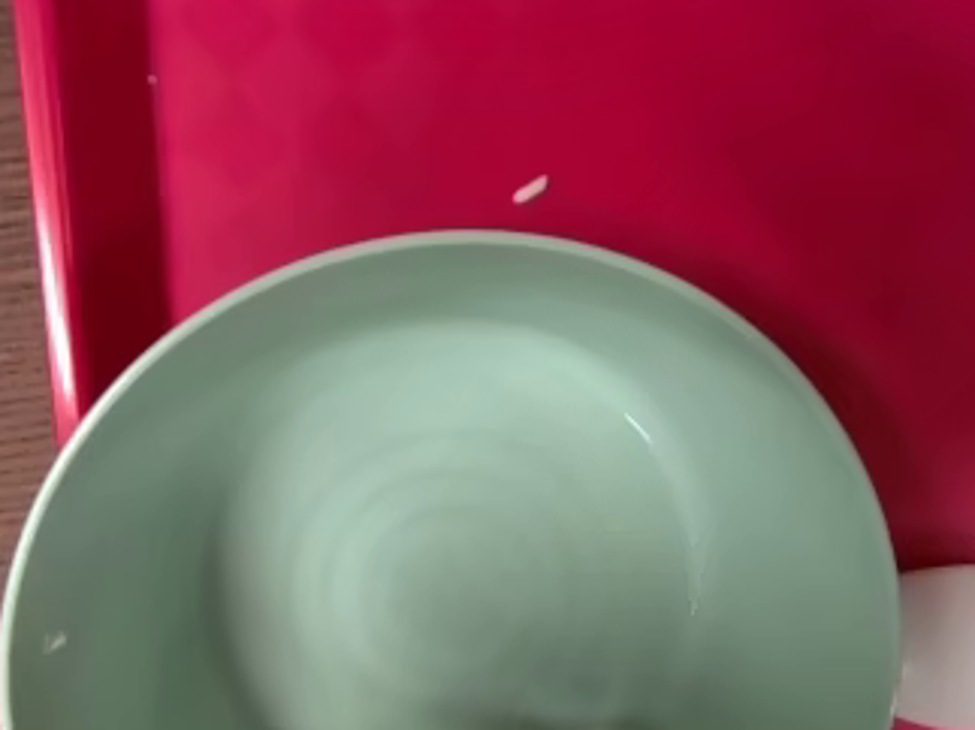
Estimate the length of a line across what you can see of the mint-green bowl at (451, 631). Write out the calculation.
Real size ≈ 11.7 cm
Edge pixels: (1, 636), (898, 636)
Apparent size = 898 - 1 = 897 px
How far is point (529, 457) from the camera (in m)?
0.170
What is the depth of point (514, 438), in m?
0.169
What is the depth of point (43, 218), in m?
0.137
